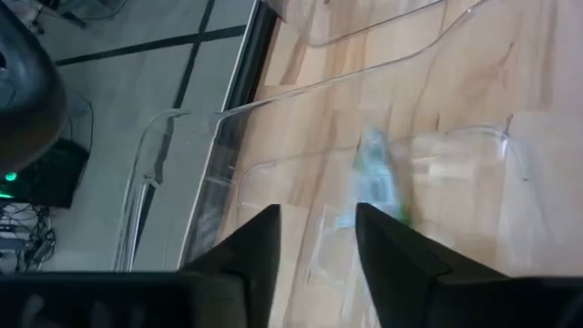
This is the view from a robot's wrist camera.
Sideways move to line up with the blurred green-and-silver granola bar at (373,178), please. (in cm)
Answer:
5.3 cm right, roughly.
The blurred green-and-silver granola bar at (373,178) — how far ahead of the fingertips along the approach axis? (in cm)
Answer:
Still 12.0 cm.
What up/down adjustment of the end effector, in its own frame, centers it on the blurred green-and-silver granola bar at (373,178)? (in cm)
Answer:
The gripper should go 3.2 cm down.
